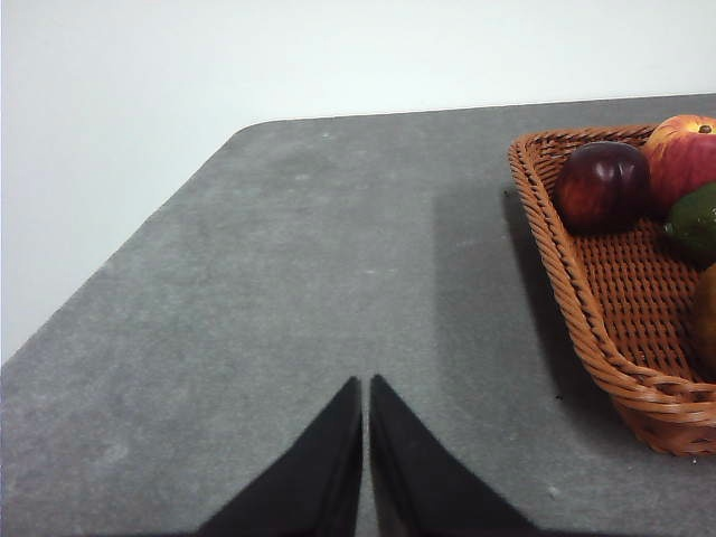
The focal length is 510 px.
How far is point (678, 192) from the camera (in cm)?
34.2
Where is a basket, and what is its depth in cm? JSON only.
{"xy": [610, 291], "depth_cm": 31.5}
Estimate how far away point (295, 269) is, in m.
0.394
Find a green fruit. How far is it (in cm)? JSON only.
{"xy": [696, 219], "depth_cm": 30.6}
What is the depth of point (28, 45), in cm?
70.8
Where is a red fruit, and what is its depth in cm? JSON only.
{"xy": [682, 157], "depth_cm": 33.7}
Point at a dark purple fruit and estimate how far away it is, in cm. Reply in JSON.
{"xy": [603, 186], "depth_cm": 33.9}
